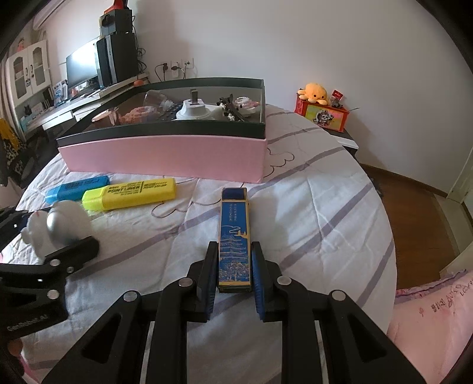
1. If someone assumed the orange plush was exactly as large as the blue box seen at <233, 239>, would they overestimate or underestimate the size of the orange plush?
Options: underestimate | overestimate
underestimate
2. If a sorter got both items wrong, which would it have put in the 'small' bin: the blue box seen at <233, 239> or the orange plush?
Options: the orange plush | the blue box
the orange plush
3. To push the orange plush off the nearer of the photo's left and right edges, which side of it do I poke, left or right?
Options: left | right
left
